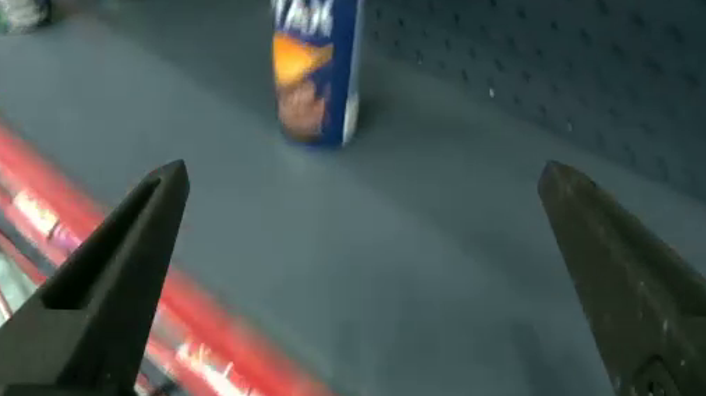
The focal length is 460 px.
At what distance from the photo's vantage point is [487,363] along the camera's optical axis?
0.871 ft

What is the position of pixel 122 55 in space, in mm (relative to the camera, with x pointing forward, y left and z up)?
(409, 214, 132)

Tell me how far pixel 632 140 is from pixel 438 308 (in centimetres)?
21.5

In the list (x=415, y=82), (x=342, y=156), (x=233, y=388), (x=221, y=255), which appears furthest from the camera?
(x=415, y=82)

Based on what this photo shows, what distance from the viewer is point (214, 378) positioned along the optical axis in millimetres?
250

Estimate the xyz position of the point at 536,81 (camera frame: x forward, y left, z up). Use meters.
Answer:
(0.379, -0.149, 0.095)

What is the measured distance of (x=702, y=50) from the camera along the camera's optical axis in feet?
1.01

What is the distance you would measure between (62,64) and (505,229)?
399mm

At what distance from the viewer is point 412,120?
0.39m

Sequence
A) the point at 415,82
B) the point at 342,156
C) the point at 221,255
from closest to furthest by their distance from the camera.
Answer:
the point at 221,255 < the point at 342,156 < the point at 415,82

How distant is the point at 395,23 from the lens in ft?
1.37

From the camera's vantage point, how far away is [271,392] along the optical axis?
243mm

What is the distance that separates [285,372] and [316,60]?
0.18m

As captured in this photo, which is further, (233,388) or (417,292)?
(417,292)

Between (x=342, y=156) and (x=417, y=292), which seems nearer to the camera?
(x=417, y=292)

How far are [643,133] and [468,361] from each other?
0.754 feet

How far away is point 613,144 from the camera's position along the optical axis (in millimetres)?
374

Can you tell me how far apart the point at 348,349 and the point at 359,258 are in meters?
0.06

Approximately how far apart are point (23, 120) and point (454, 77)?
14.22 inches

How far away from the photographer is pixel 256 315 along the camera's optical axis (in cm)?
26.5

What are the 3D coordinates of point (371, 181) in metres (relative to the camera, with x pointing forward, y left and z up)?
(0.340, -0.014, 0.012)

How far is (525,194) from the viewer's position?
35.1cm

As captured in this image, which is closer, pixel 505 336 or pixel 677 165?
pixel 505 336
